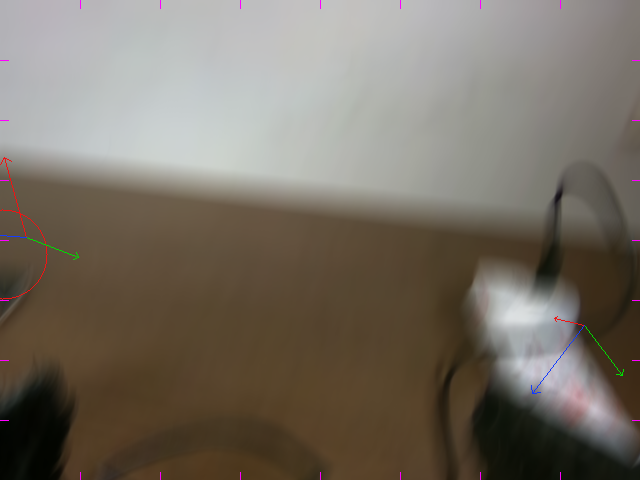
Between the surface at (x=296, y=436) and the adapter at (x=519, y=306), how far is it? 19.7 cm.
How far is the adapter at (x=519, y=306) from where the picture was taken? 35.1 cm.
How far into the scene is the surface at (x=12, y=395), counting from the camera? 7.3 cm.
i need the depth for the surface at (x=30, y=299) 36.8 cm.
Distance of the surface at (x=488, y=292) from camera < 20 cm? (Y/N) N.
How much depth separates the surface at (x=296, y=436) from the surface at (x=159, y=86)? 28.7 cm.
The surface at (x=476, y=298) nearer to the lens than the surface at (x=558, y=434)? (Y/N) N.
